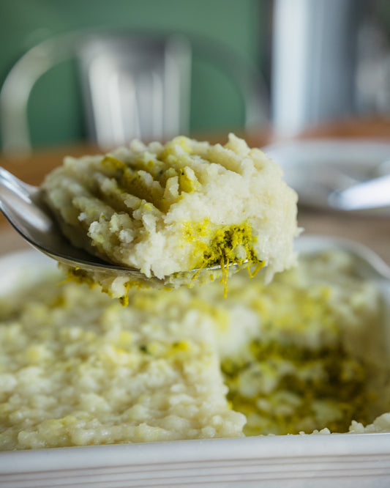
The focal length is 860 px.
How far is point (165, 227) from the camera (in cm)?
52.9
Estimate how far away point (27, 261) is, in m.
0.67
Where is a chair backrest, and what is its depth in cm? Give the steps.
Location: (135, 86)
Edges: (81, 75), (188, 98)
Apparent size = sqrt((188 - 81)^2 + (98 - 75)^2) = 109 px
Physical size ≈ 15.0 cm
Depth = focal length * physical size / apparent size = 860 * 15.0 / 109 = 118.3 cm
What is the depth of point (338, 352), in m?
0.64
